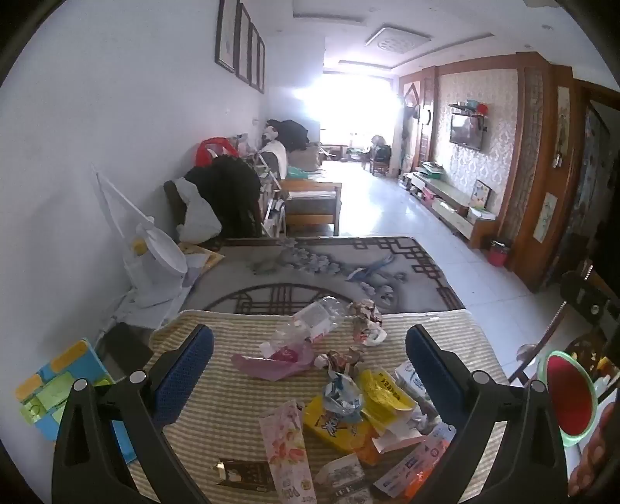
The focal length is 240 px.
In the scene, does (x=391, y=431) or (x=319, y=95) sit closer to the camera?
(x=391, y=431)

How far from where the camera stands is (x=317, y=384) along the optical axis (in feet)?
1.172

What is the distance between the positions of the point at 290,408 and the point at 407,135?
5.107 m

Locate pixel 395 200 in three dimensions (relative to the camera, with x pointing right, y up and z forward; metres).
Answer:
(1.302, 0.933, 3.399)

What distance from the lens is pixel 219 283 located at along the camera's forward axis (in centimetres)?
57.7

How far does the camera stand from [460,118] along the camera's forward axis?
2325 mm

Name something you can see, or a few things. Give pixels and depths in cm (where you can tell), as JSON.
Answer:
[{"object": "clear plastic bottle", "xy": [310, 322]}, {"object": "striped mat", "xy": [217, 403], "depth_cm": 31.4}, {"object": "pink floral packet", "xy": [287, 446], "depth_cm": 23.0}, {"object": "white fan", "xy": [159, 256], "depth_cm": 47.3}, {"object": "patterned rug", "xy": [318, 268], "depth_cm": 63.8}, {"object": "pink wrapper", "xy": [271, 361], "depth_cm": 35.5}]

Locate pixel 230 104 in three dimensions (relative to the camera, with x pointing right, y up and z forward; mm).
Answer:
(-560, 1108, 1353)

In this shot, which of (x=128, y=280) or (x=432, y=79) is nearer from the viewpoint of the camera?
(x=128, y=280)

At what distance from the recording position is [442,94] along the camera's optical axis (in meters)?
2.653

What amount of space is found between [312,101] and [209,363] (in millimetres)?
3676

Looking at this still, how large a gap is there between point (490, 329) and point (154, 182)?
206.1cm

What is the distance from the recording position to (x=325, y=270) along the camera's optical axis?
24.66 inches

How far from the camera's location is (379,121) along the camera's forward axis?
14.902 ft

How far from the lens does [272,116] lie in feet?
9.877

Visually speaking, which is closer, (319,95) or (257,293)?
(257,293)

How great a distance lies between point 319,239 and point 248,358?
0.504 meters

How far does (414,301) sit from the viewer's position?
52.5cm
